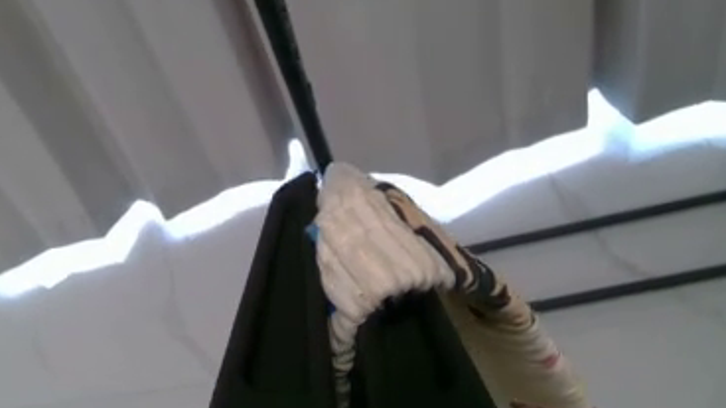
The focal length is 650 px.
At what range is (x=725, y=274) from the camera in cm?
110.5

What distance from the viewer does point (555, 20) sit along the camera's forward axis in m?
1.18

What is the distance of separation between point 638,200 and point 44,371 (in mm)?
1136

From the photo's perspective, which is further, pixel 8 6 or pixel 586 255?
pixel 586 255

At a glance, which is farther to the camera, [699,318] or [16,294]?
[16,294]

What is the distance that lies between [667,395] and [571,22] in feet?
2.05

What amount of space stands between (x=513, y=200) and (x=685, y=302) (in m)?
0.33

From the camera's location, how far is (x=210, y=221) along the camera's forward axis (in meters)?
1.34

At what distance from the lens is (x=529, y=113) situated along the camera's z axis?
1311mm

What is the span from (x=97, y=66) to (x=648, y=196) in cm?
100.3

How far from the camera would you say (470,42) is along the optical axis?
3.862 ft

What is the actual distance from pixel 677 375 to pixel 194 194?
36.19 inches

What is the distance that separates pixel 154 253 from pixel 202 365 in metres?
0.30

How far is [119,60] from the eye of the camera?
1.09m

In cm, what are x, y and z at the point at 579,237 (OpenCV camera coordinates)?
(37.1, 6.0, 119.6)

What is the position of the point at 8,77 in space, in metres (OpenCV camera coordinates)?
(-0.619, -0.222, 1.052)

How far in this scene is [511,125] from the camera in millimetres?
1320

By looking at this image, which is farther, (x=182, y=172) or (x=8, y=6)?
(x=182, y=172)

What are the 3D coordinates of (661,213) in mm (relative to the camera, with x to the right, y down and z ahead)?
(507, 18, 1196)

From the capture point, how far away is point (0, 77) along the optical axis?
1.04 metres

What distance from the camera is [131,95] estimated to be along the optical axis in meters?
1.14
